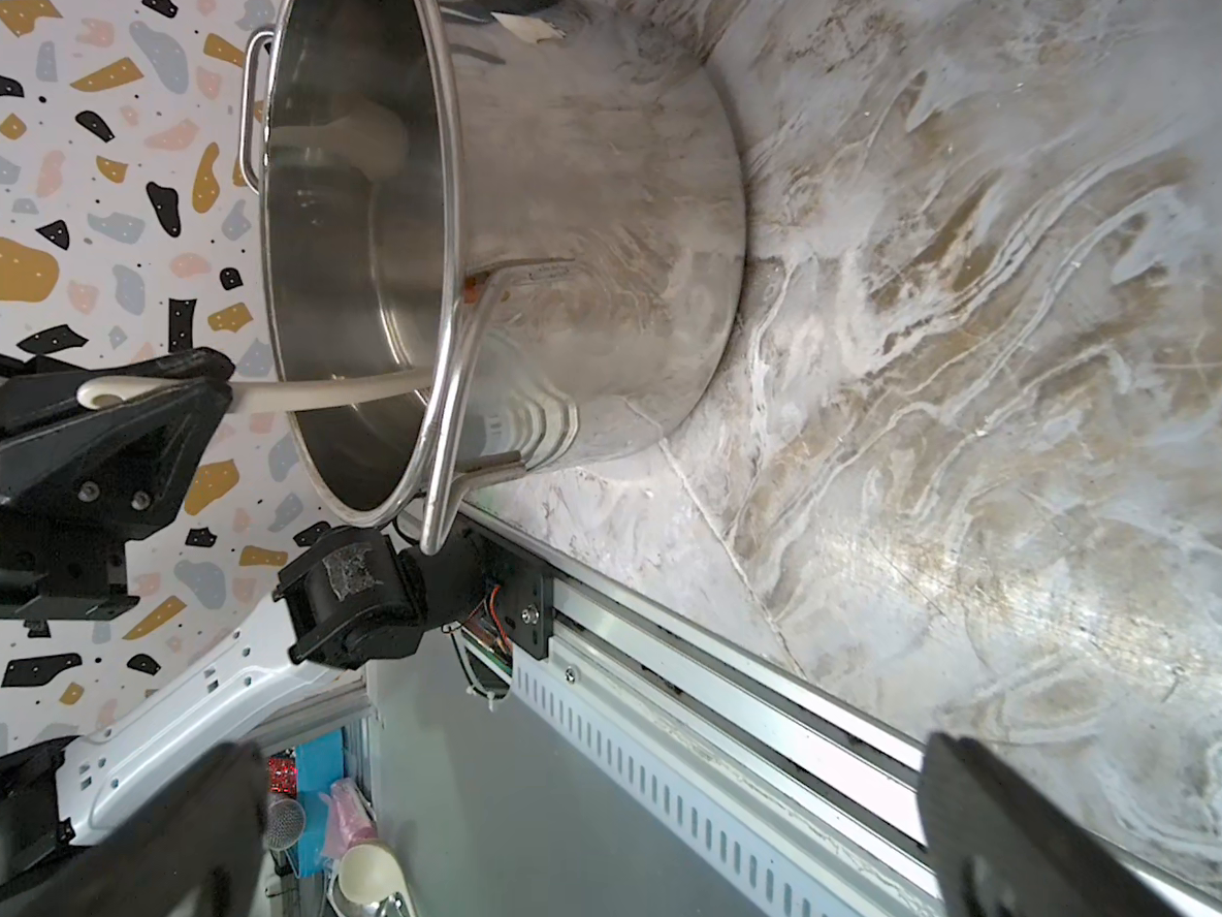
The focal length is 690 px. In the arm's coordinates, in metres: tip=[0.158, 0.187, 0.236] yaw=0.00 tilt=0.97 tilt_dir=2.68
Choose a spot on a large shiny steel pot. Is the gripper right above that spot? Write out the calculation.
Large shiny steel pot: at (493, 157)
Spot straight below the gripper: (1138, 510)
Offset right in the image ~ -0.151 m
Offset up in the image ~ 0.110 m
Image right, in the arm's axes = (cos(yaw), sin(yaw)) = (cos(0.00), sin(0.00)) = (1.000, 0.000)
Image up, in the arm's axes = (-sin(yaw), cos(yaw)) = (0.000, 1.000)
Move = offset right * image right + offset up * image up = -0.151 * (1.000, 0.000) + 0.110 * (0.000, 1.000) = (-0.151, 0.110) m
Target = tip + move = (0.158, 0.187) + (-0.151, 0.110) = (0.007, 0.297) m
Length of the move = sqrt((-0.151)**2 + 0.110**2) = 0.187 m
Lined up (within 0.02 m)? 0.187 >= 0.02, so no
